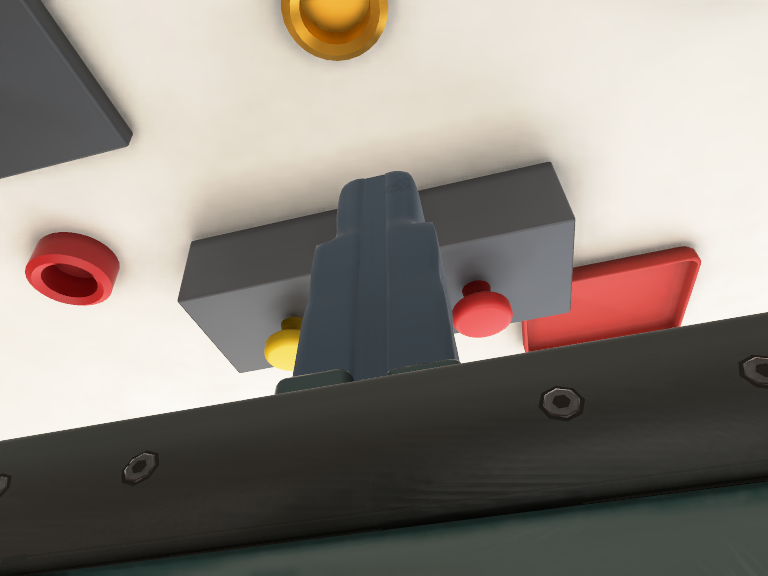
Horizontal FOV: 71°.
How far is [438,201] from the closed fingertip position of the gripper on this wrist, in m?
0.19

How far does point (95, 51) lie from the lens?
26.4 centimetres

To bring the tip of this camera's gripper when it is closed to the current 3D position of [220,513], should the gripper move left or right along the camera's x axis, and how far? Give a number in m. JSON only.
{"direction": "left", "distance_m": 0.017}

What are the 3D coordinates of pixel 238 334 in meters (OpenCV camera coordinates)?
(-0.097, 0.031, 0.360)

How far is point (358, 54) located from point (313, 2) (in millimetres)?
30

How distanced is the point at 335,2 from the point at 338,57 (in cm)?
2.4

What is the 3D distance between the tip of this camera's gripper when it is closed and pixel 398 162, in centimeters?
18.3

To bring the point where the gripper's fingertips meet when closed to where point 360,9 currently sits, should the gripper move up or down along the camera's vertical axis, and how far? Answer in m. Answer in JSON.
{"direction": "up", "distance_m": 0.109}

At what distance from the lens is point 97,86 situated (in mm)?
273

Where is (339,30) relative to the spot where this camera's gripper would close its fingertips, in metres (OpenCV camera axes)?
(-0.021, -0.102, 0.111)

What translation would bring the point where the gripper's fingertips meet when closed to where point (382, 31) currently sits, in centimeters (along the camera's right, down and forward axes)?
(-0.1, -9.6, 10.0)

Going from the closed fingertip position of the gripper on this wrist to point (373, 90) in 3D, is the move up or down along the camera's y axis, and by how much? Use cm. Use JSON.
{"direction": "up", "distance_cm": 8.3}

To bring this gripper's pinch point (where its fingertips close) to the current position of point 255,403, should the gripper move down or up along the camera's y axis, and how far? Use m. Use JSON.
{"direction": "down", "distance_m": 0.038}

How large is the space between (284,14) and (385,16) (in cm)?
4.5

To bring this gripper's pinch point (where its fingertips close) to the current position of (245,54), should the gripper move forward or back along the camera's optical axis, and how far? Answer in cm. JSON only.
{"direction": "forward", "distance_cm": 11.9}

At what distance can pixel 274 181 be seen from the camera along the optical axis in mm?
331

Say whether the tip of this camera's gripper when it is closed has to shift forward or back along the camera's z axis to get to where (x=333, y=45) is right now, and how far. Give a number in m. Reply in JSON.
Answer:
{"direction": "forward", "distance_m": 0.104}

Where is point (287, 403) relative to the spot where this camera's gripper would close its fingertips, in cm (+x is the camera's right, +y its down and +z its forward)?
(-1.2, 3.7, -8.2)

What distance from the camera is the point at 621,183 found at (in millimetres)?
350

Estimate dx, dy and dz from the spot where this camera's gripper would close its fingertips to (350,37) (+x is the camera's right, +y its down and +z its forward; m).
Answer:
(-0.016, -0.096, 0.105)
